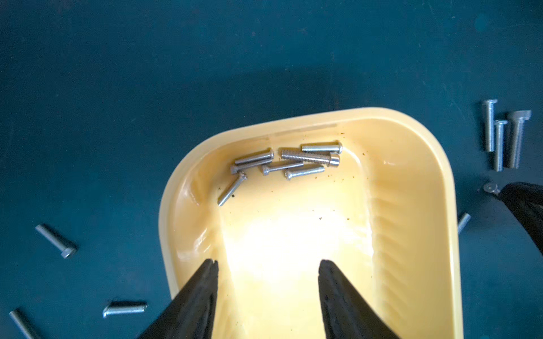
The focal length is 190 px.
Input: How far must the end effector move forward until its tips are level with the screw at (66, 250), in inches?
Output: 2.0 in or so.
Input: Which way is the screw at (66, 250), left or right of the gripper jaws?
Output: Going by the photo, left.
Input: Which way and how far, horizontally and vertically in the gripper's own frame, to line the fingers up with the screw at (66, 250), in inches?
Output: It's 6.8 in left and 1.8 in down.
